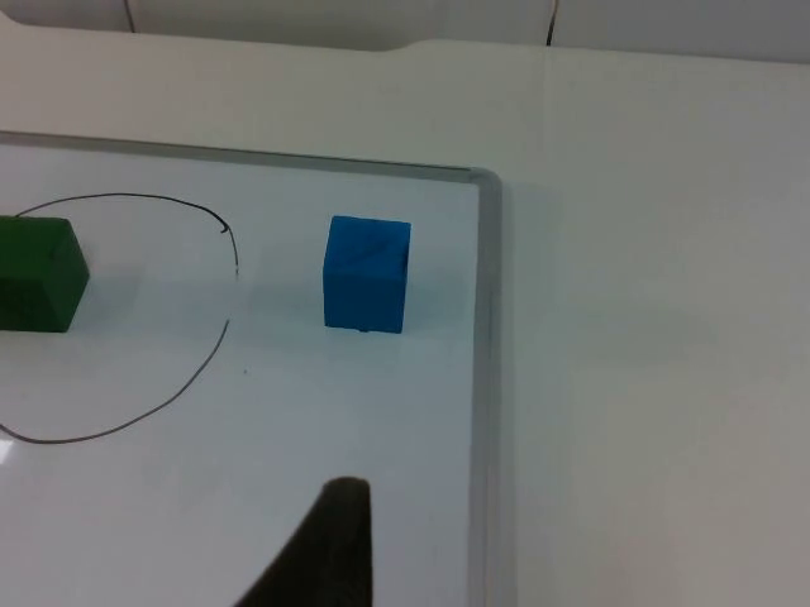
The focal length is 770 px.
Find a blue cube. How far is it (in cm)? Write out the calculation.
Position in the image: (368, 273)
Edge pixels: (359, 330), (370, 219)
Size in pixels = sqrt((370 - 359)^2 + (330 - 219)^2) = 112 px
Physical size ≈ 6.8 cm
Distance = focal length * physical size / size in pixels = 770 * 6.8 / 112 = 46.8 cm
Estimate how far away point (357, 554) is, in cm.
9.7
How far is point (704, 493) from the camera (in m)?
0.417
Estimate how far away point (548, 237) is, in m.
0.546
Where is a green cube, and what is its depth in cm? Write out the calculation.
Position in the image: (38, 288)
Edge pixels: (44, 218), (44, 331)
Size in pixels = 331 - 218 = 113 px
Physical size ≈ 6.8 cm
Distance = focal length * physical size / size in pixels = 770 * 6.8 / 113 = 46.3 cm
